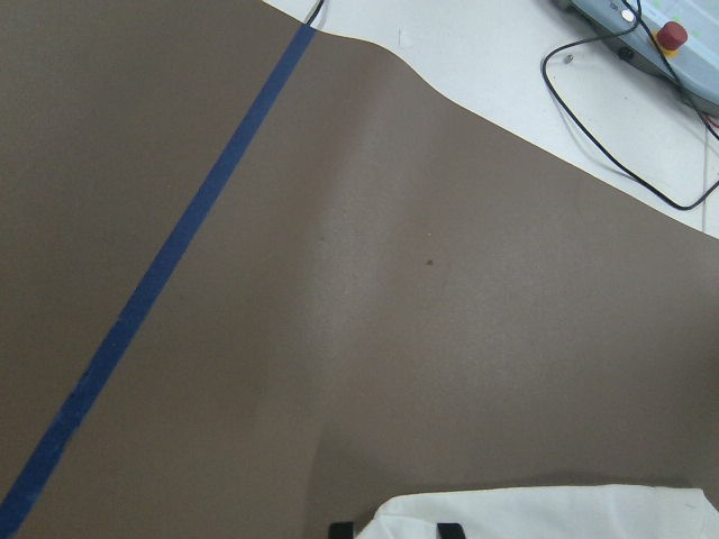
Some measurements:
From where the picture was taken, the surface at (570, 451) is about 10.5 inches away.
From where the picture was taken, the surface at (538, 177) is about 13.1 inches away.
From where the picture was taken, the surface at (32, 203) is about 9.2 inches away.
